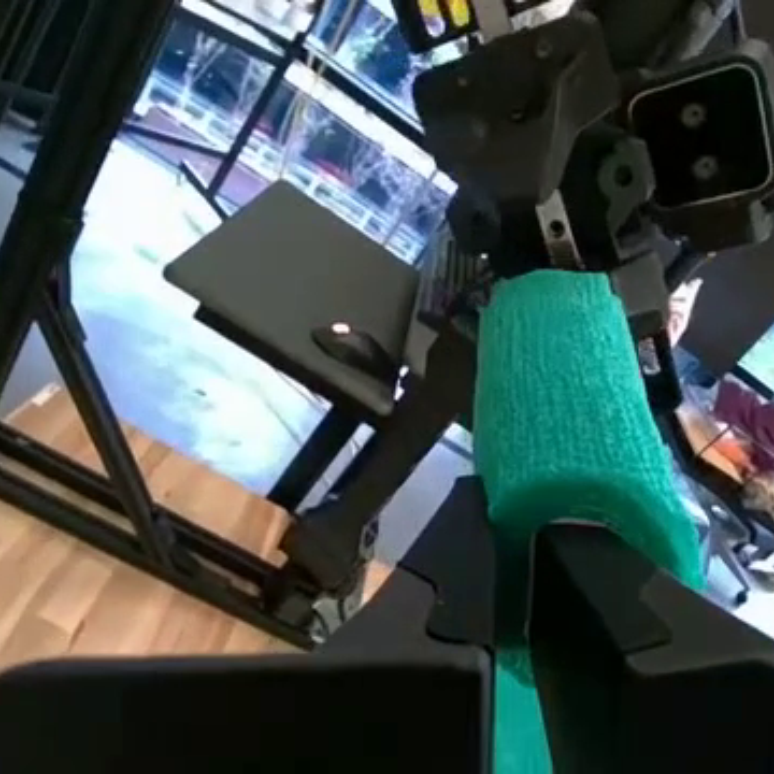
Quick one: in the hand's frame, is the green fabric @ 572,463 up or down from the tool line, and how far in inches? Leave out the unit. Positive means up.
0.5
